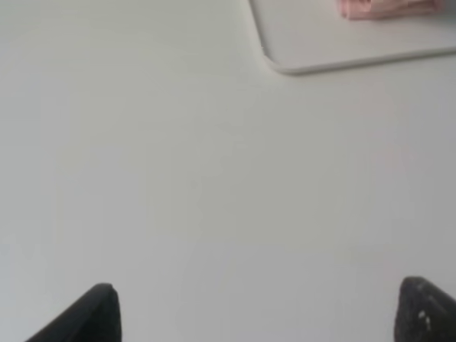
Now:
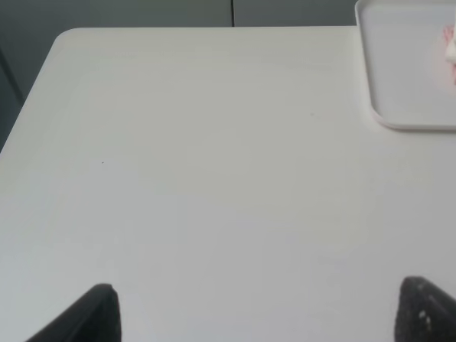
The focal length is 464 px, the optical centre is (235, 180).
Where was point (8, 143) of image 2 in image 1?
out of view
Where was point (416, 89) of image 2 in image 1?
[304, 28]
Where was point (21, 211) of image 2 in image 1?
out of view
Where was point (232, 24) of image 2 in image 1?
out of view
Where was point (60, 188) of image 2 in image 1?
out of view
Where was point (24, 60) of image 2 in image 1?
out of view
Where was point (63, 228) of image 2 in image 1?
out of view
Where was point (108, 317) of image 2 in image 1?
on the gripper
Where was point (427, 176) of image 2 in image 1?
[326, 115]
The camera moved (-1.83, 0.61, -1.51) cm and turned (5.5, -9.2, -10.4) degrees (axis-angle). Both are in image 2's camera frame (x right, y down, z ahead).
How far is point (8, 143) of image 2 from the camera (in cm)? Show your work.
Match in image 1: out of view, so can't triangulate
Depth by eye ≈ 47.2 cm
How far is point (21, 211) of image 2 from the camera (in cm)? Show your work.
Match in image 1: out of view, so can't triangulate
Depth by eye ≈ 41.7 cm
